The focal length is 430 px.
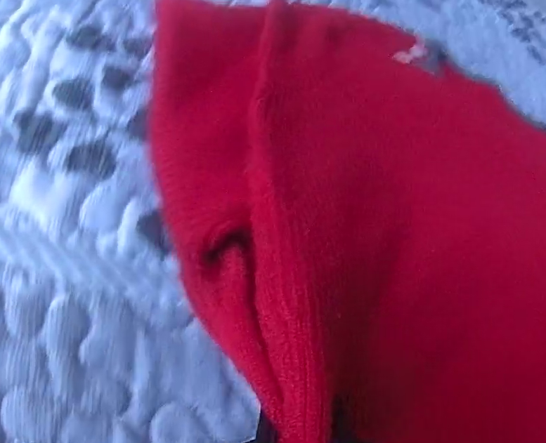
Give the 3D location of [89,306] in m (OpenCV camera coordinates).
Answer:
(-0.066, 0.028, 0.142)

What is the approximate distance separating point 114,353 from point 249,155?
0.087m

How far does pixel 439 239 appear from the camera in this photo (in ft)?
0.616

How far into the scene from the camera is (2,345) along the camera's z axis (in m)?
0.123

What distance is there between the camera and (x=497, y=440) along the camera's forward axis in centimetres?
16.9

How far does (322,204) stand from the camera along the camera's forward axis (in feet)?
0.530

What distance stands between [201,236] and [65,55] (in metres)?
0.123

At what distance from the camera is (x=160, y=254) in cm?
16.1

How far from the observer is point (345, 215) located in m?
0.166

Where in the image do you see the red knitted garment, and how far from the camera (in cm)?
[412, 259], 17.7 cm

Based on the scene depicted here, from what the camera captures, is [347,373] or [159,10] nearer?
[347,373]

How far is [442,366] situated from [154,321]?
12.1cm

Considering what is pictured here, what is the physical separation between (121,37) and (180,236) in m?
0.125

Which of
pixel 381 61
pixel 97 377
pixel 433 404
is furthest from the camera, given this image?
pixel 381 61

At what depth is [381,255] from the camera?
0.169m

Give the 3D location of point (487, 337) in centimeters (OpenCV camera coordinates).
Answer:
(10.4, 5.3, 18.4)

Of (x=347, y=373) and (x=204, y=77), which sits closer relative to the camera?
(x=347, y=373)

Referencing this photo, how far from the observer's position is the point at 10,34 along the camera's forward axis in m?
0.171
